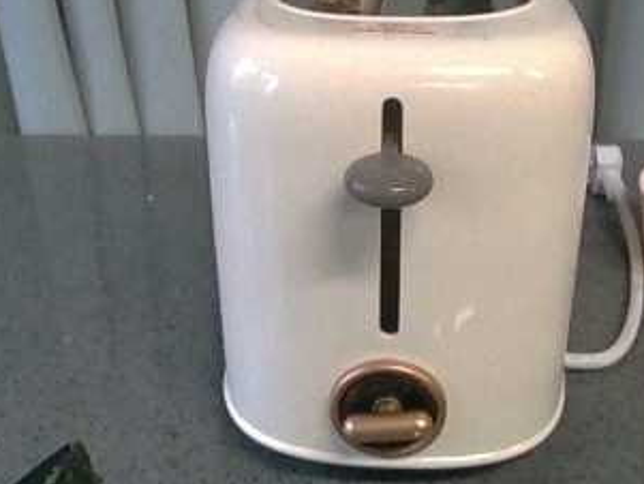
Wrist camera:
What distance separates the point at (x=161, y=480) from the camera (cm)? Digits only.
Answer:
31.1
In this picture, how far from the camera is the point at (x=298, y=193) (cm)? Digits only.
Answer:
25.5
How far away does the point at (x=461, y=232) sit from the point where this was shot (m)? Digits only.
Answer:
0.254
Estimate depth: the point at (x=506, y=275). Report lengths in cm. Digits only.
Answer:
26.2
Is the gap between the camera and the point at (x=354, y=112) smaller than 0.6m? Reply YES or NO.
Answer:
YES
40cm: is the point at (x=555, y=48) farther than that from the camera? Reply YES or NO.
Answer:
NO
